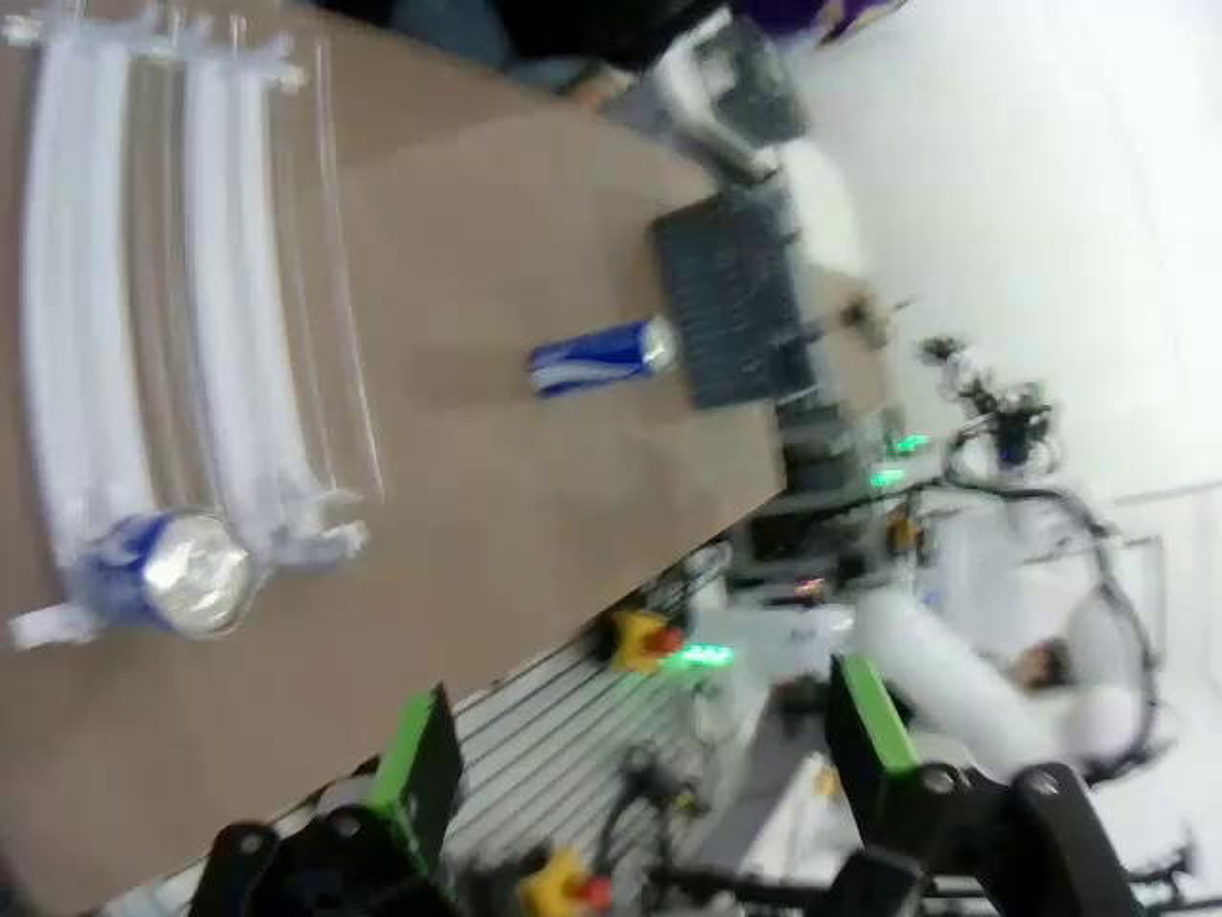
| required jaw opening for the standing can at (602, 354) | 0.05 m |
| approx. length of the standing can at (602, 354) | 0.15 m |
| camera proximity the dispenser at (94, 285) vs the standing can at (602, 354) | the dispenser |
